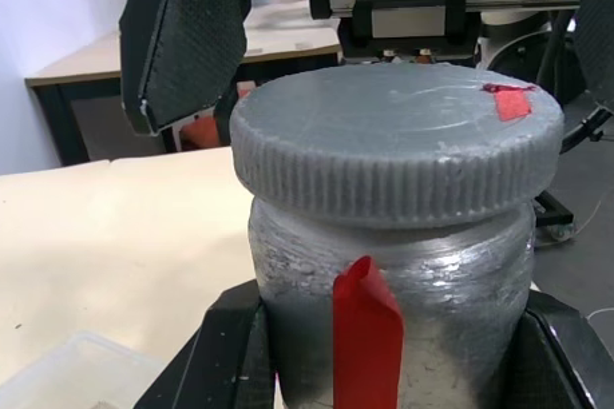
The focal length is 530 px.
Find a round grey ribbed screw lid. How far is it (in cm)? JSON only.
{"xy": [384, 145], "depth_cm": 6.2}
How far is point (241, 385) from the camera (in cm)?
6.8
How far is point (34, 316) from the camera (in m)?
0.410
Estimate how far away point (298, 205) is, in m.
0.064
